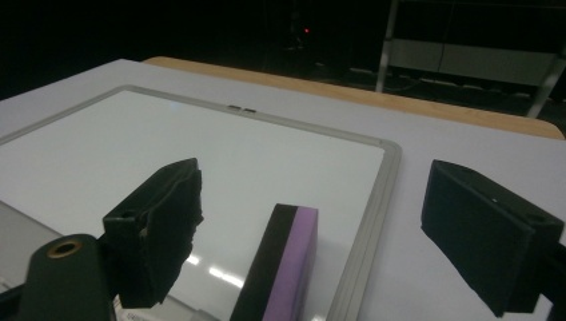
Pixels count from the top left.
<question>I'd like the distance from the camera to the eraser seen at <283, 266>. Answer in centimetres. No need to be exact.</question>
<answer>Approximately 16 centimetres.</answer>
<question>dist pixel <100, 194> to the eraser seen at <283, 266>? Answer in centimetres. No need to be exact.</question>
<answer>Close to 21 centimetres.</answer>
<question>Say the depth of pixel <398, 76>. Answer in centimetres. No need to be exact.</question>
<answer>About 171 centimetres.</answer>
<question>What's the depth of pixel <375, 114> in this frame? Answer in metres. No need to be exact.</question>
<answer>The depth is 0.40 metres.</answer>
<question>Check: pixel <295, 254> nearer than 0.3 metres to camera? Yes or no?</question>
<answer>Yes</answer>
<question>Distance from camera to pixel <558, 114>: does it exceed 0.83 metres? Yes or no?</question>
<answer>Yes</answer>
